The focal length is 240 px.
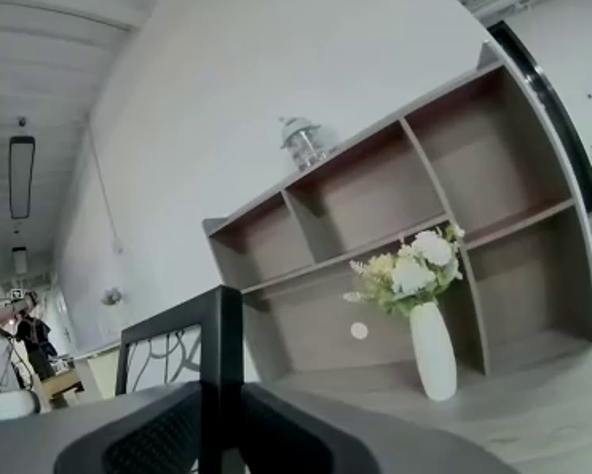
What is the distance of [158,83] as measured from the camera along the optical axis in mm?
1013

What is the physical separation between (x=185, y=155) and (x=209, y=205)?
27.0cm

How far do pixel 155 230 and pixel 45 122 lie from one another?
1.626 m

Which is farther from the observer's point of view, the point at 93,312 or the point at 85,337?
the point at 85,337

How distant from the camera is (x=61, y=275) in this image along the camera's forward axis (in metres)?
2.587

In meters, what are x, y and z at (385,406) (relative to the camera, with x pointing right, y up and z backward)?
(0.212, -0.346, -0.451)

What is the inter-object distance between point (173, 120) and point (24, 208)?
6.816ft

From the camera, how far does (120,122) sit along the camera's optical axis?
1.220 meters

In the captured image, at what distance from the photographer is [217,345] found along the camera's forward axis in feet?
0.321

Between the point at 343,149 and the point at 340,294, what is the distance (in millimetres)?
394

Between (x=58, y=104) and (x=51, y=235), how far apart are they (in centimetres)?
268.0

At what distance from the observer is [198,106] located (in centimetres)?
90.0

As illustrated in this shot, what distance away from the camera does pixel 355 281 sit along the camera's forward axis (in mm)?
690

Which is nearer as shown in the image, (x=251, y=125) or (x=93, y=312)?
(x=251, y=125)

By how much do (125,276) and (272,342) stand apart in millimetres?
1219

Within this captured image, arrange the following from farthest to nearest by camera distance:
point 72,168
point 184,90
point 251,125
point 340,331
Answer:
1. point 72,168
2. point 184,90
3. point 251,125
4. point 340,331

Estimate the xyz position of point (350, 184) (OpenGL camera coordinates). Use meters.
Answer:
(0.148, 0.142, -0.674)

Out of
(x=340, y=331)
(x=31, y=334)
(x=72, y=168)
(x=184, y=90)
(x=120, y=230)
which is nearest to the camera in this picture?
(x=340, y=331)

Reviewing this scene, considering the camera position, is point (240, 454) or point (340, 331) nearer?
point (240, 454)

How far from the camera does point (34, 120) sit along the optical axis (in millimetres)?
1132

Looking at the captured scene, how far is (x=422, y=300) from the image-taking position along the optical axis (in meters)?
0.447

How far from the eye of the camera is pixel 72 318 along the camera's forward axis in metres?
2.484

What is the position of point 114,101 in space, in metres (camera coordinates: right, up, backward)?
(-1.168, 1.004, -1.251)
